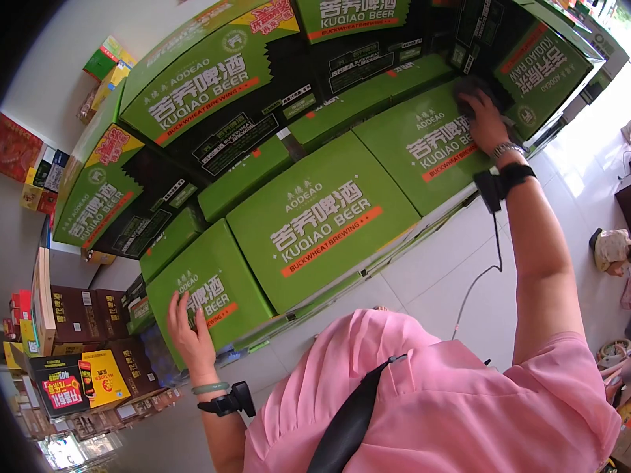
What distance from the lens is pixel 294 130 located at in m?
0.439

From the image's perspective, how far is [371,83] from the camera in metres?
0.430

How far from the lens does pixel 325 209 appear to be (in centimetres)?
38.9

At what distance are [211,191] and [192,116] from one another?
173mm

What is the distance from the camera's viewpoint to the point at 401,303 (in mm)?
1339

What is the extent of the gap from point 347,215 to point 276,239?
0.401 feet

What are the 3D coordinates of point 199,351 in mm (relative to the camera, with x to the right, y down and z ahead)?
(-207, 194, 353)

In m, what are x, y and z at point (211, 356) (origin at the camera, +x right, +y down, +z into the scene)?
(-0.191, 0.209, 0.366)

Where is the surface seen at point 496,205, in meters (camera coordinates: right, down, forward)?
(0.278, -0.052, 0.299)

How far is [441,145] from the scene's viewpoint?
1.226ft

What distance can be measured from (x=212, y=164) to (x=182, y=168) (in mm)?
59

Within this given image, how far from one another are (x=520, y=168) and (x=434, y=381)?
12.73 inches

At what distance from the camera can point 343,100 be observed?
0.431 meters

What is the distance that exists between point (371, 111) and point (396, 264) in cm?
101.2

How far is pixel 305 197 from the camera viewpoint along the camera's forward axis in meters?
0.403

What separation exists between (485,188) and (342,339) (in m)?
0.338

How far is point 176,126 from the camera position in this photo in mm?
302

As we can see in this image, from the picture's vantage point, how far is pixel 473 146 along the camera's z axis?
359mm
